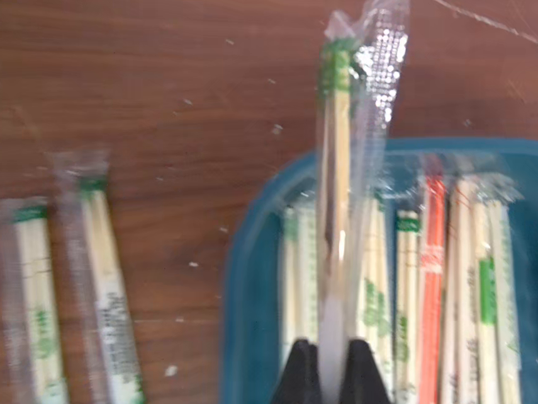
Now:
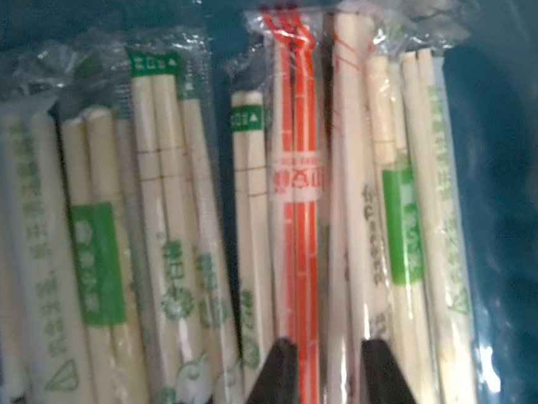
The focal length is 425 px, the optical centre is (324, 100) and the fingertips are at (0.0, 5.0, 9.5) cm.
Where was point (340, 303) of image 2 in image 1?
[451, 331]
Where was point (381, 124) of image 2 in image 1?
[479, 237]
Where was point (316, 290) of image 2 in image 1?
[439, 322]
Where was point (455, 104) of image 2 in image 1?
[514, 231]
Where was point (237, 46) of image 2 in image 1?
[405, 187]
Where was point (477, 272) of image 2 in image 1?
[523, 329]
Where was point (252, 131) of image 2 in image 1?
[411, 232]
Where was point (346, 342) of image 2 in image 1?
[453, 354]
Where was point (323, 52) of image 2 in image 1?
[447, 198]
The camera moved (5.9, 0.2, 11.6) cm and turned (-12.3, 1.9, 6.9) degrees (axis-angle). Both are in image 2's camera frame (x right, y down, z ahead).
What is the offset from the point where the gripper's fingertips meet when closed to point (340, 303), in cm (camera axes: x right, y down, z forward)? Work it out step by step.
Same point in image 1: (451, 331)
Lens distortion: small
Corrected for the turn = (451, 331) rotated by (12.3, -1.9, -6.9) degrees = (445, 208)
Shift in x = 445 - 340 = 105 px
Pixels from centre = 445 - 324 = 121 px
Depth = (focal length * move right - pixels from centre * move ahead) / shift = (425 * 5.9 - 121 * 11.6) / 105 = (2507.5 - 1403.6) / 105 = 1103.9 / 105 = 10.5 cm
Right of the camera: about 0.4 cm
Down from the camera: about 4.7 cm
Offset = (right, down, depth) - fingertips = (0.4, 4.7, 10.5) - (0.0, 5.0, 9.5) = (0.4, -0.3, 1.0) cm
If I closed now, would that point be between the fingertips? maybe
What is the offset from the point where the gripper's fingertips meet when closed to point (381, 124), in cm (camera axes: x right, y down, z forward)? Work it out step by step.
Same point in image 1: (479, 237)
Lens distortion: small
Corrected for the turn = (479, 237) rotated by (12.3, -1.9, -6.9) degrees = (467, 123)
Shift in x = 467 - 381 = 86 px
Pixels from centre = 467 - 324 = 143 px
Depth = (focal length * move right - pixels from centre * move ahead) / shift = (425 * 5.9 - 143 * 11.6) / 86 = (2507.5 - 1658.8) / 86 = 848.7 / 86 = 9.9 cm
Right of the camera = (x - centre x) * depth / focal length = (381 - 324) * 9.9 / 425 = 1.3 cm
Down from the camera = (y - centre y) * depth / focal length = (124 - 100) * 9.9 / 425 = 0.6 cm
Offset = (right, down, depth) - fingertips = (1.3, 0.6, 9.9) - (0.0, 5.0, 9.5) = (1.3, -4.4, 0.4) cm
If I closed now, would that point be between the fingertips? no
